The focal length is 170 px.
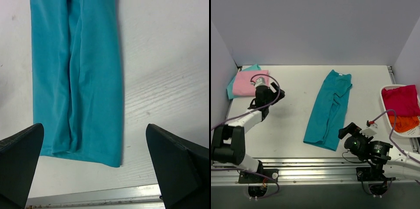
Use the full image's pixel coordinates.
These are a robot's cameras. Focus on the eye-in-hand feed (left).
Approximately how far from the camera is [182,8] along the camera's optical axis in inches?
8.63

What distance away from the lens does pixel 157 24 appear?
23.6 cm

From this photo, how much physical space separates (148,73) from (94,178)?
187 mm

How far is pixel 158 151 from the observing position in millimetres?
121

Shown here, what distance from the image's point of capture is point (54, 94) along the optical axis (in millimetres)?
314

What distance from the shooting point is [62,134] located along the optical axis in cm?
28.2

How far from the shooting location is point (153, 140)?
0.430 ft

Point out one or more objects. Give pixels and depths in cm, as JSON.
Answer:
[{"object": "metal rail", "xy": [96, 196], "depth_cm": 27.9}, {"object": "large teal t-shirt", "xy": [76, 78], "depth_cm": 29.1}]

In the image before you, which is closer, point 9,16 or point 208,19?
point 208,19

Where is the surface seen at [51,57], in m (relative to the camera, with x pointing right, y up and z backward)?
(-0.102, 0.091, -0.324)

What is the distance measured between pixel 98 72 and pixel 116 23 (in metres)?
0.082

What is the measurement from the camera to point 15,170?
0.096m

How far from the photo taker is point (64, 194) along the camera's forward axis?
315 mm

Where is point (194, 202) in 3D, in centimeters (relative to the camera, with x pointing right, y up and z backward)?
(4.0, -4.4, -7.8)

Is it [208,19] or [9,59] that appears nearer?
[208,19]

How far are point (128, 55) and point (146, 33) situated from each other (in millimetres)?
38

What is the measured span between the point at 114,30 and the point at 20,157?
218mm

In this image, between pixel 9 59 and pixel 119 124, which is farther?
pixel 9 59
